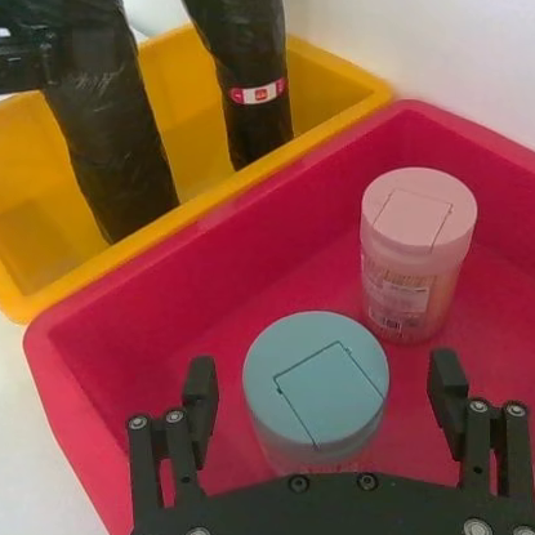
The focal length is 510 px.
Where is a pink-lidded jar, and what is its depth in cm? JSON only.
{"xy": [419, 217], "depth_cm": 21.4}
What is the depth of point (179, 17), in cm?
46.0
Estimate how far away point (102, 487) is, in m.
0.161
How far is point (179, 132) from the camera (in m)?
0.399
